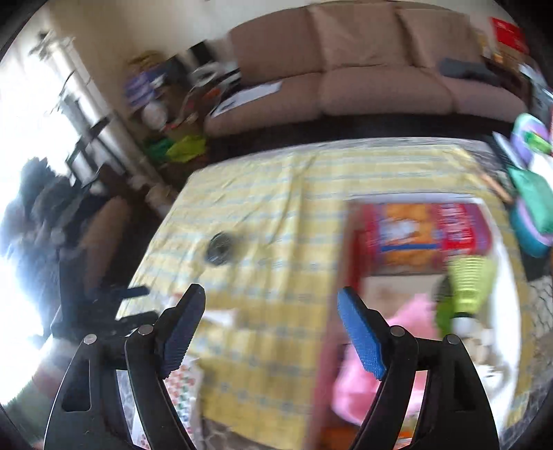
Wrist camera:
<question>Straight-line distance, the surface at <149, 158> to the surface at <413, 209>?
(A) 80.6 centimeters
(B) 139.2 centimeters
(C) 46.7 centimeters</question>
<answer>B</answer>
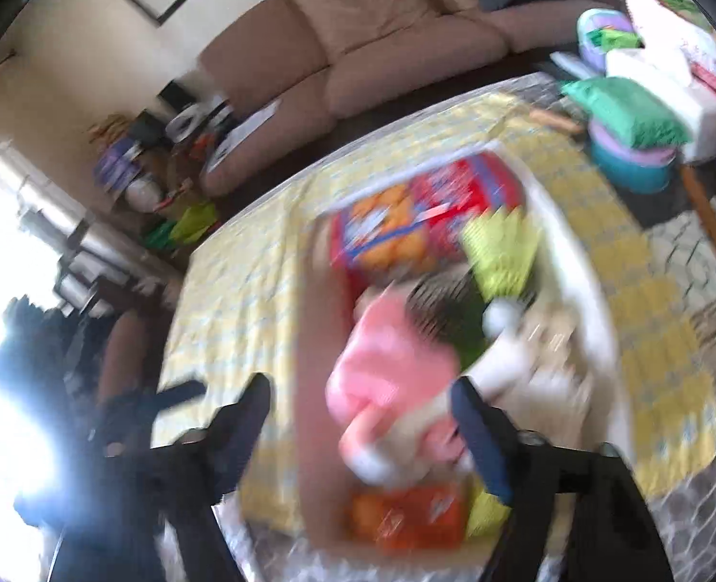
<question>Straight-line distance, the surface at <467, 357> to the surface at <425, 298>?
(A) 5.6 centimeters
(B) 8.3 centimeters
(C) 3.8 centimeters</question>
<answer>A</answer>
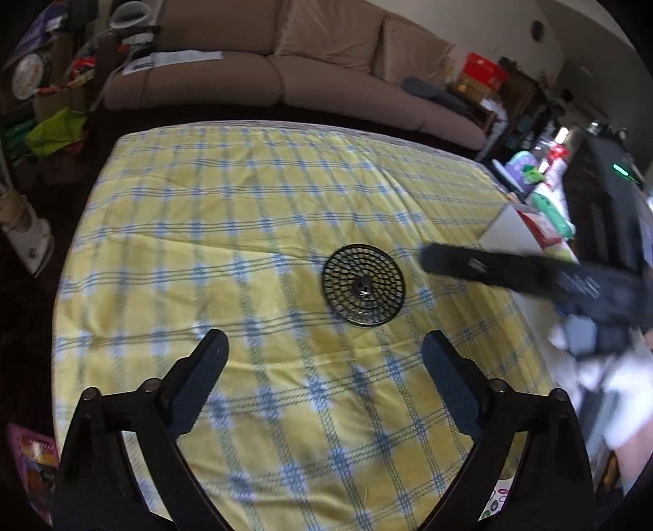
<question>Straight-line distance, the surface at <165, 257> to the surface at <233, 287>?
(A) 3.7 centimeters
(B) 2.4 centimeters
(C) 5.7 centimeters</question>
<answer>C</answer>
